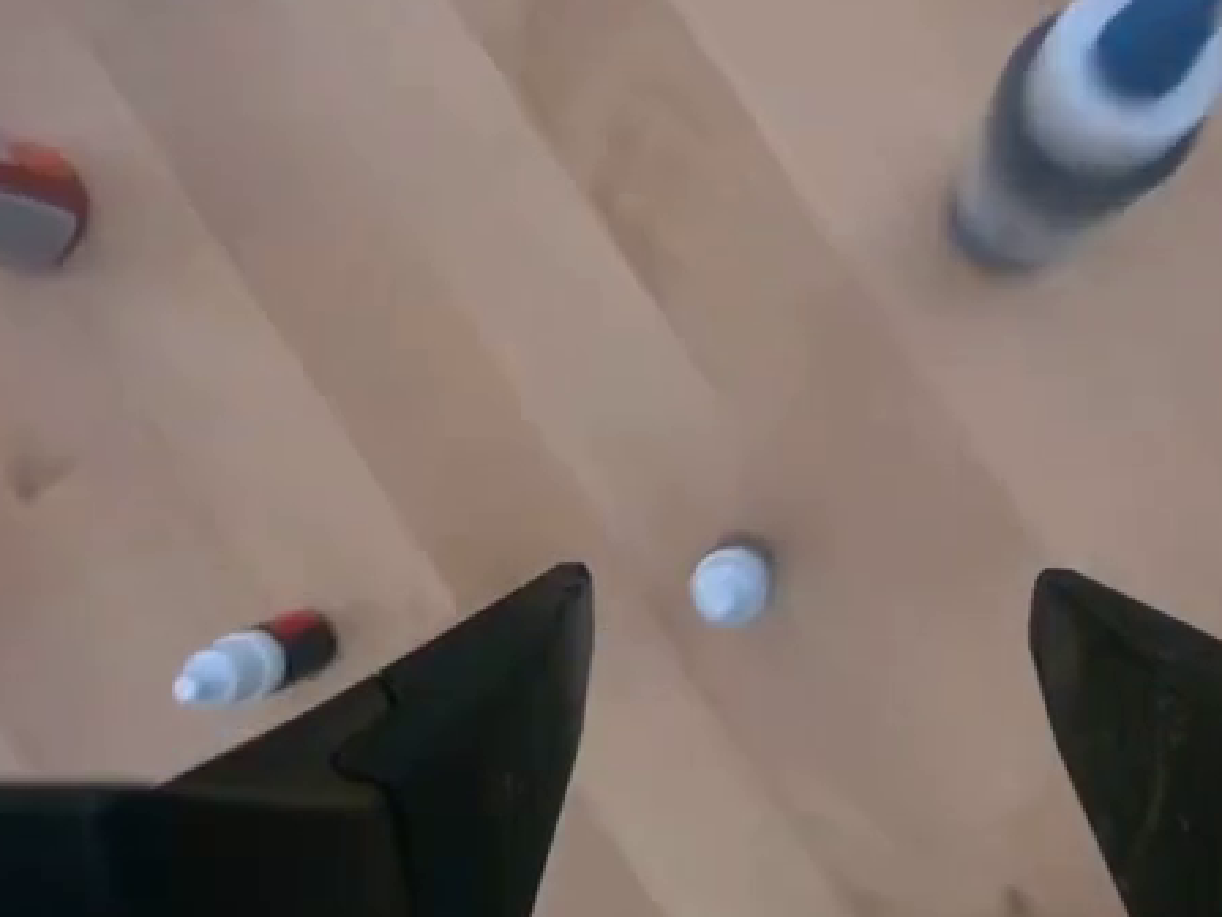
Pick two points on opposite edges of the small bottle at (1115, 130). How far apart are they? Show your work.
Physical size ≈ 3.4 cm
Edges: (1007, 68), (1177, 166)
Size in pixels = √((1177 - 1007)² + (166 - 68)²) = 196 px
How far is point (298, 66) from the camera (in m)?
0.243
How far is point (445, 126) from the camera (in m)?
0.239
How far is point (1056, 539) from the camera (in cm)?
22.4
